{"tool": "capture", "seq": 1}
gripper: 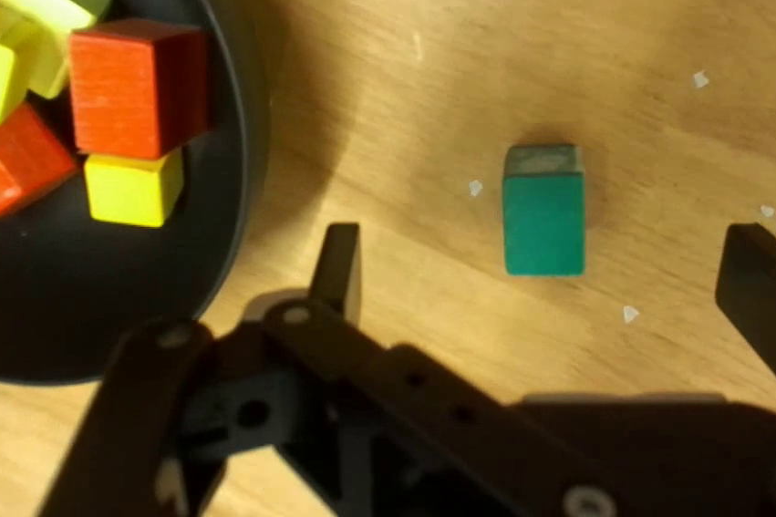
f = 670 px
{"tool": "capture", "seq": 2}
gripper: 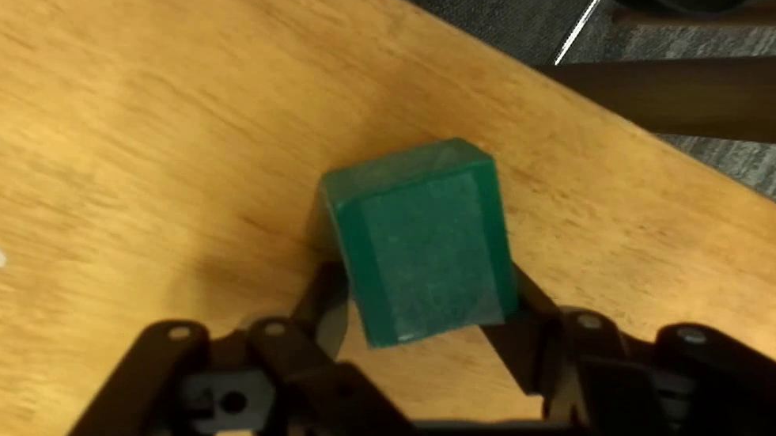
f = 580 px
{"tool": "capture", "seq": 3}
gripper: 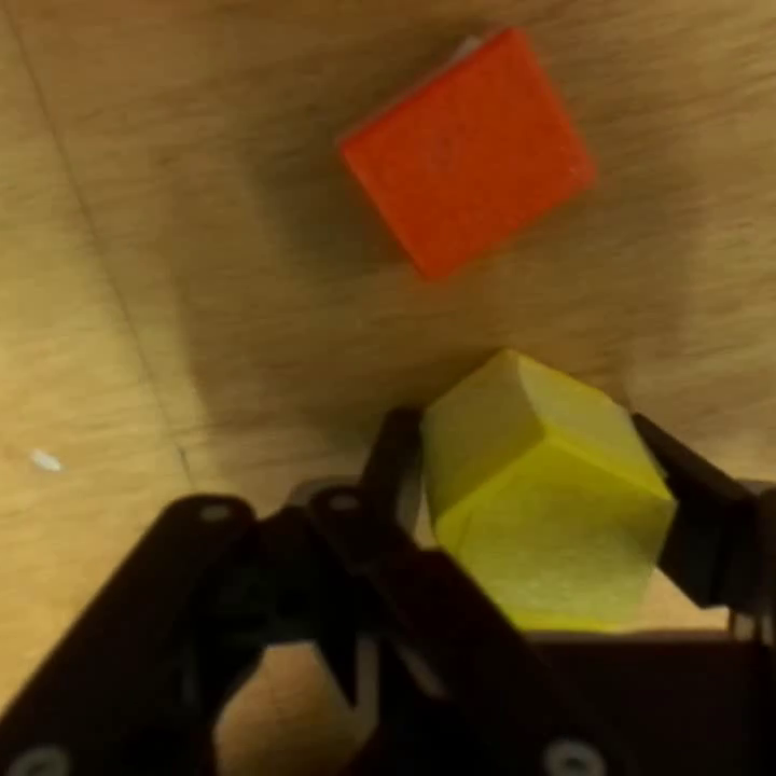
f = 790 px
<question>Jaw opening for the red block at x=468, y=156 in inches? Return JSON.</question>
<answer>{"value_in": 1.3}</answer>
